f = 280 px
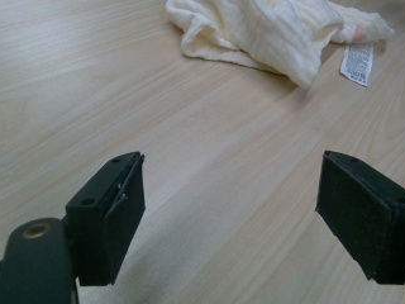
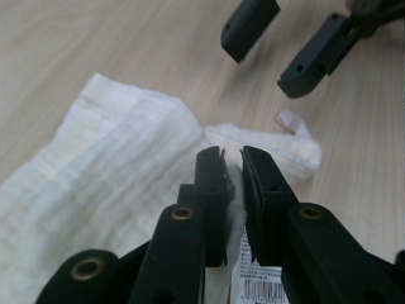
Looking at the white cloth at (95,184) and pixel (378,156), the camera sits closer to the white cloth at (95,184).
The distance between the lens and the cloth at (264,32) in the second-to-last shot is 8.2 in.
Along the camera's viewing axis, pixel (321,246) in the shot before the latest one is 6.1 in out.
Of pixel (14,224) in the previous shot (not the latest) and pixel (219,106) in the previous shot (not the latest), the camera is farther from pixel (219,106) in the previous shot (not the latest).
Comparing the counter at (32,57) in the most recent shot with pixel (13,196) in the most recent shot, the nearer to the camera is pixel (13,196) in the most recent shot.
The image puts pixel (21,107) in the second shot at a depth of 6.1 in.
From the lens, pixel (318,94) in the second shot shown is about 7.5 in away.
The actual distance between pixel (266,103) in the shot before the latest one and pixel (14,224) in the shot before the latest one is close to 6.9 in.
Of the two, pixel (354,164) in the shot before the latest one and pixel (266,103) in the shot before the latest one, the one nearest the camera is pixel (354,164) in the shot before the latest one.
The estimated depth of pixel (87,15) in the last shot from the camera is 7.8 in.
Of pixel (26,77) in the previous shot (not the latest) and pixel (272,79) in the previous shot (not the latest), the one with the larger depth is pixel (272,79) in the previous shot (not the latest).
